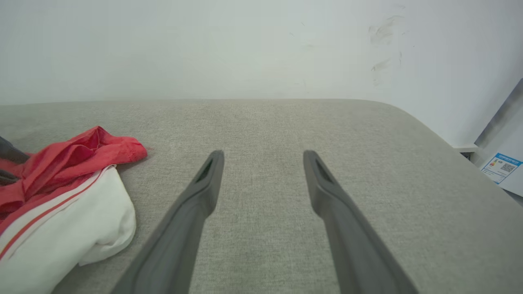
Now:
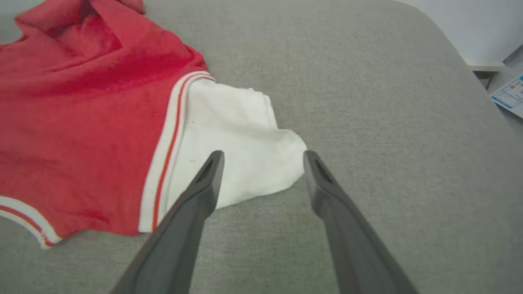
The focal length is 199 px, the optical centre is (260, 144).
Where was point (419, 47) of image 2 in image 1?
[409, 136]
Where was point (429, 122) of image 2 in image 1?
[444, 202]
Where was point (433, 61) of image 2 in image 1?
[425, 147]
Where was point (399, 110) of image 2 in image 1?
[414, 191]
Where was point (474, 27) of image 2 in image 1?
[442, 116]
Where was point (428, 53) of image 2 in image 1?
[419, 141]
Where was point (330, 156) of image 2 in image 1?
hidden
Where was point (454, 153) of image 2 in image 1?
[478, 230]
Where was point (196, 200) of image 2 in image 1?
on the gripper
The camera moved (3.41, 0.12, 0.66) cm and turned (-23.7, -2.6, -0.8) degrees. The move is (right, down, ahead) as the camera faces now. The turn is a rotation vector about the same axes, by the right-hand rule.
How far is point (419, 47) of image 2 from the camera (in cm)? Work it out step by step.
Same point in image 1: (409, 136)
Lens distortion: too large to triangulate
Depth by eye ≈ 25.4 cm
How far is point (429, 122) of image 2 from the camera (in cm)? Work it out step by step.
Same point in image 1: (444, 202)
Lens distortion: too large to triangulate
Depth by eye ≈ 19.5 cm
